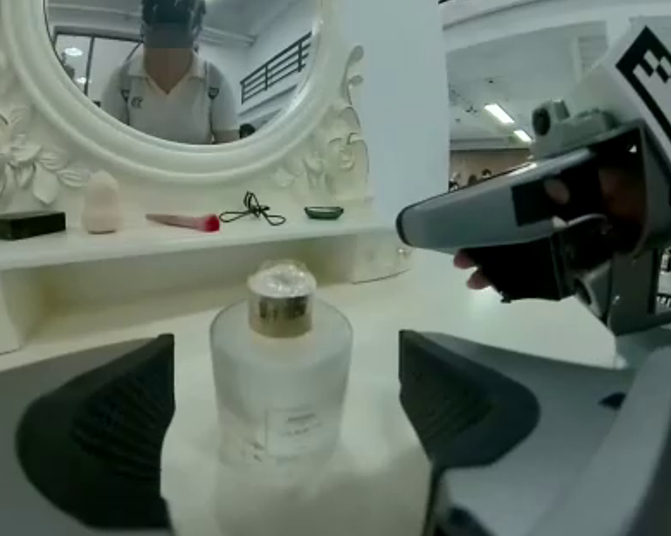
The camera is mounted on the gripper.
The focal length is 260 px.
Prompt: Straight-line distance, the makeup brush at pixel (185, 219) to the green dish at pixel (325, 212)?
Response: 18.1 cm

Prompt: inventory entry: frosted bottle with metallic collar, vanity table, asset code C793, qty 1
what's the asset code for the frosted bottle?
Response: C793

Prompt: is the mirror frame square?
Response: no, it's rounded

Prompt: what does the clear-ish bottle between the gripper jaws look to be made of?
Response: glass

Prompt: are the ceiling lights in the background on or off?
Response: they're on

